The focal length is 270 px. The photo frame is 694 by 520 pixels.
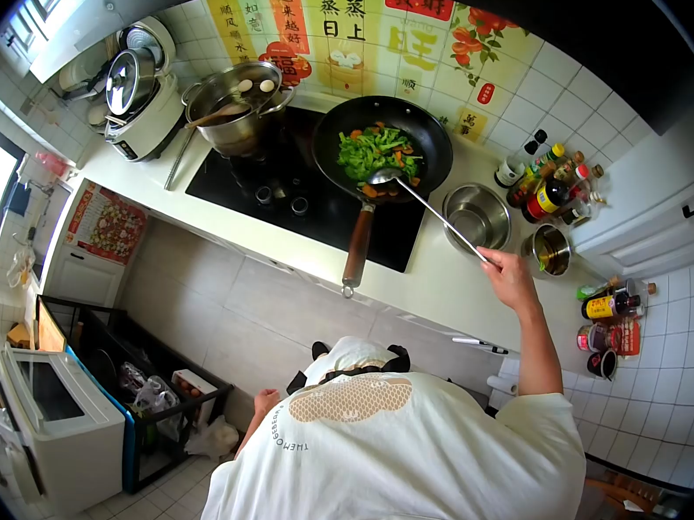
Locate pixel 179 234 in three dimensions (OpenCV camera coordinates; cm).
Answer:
(-103.1, -16.4, 143.9)

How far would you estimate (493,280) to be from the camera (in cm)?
37.0

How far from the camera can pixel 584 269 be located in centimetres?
58.3

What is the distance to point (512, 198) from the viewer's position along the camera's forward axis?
26.72 inches

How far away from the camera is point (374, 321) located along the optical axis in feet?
4.374

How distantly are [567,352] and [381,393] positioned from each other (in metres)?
0.734

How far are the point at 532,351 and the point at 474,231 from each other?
0.418 metres

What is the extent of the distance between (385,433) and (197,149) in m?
0.947

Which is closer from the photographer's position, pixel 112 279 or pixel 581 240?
pixel 581 240

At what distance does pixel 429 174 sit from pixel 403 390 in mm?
529

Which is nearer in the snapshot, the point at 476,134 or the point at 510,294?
the point at 510,294

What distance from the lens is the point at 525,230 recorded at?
0.662 metres

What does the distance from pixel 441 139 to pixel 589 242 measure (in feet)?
1.760

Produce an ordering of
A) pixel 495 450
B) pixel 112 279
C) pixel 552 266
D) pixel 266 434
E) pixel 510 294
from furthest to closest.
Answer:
pixel 112 279 > pixel 552 266 > pixel 510 294 > pixel 266 434 > pixel 495 450

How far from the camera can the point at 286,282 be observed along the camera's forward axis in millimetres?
1359

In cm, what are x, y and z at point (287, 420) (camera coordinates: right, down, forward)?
(-6.6, 17.6, 25.5)

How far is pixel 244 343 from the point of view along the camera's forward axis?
1317 mm

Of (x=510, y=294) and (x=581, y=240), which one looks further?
(x=581, y=240)

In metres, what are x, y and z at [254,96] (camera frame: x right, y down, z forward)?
(-0.273, -0.491, 0.667)

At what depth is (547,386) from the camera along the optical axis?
0.985 feet

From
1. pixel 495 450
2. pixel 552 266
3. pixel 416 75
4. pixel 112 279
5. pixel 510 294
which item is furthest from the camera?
pixel 112 279

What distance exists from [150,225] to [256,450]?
1.772 metres

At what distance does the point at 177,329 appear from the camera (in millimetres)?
1357
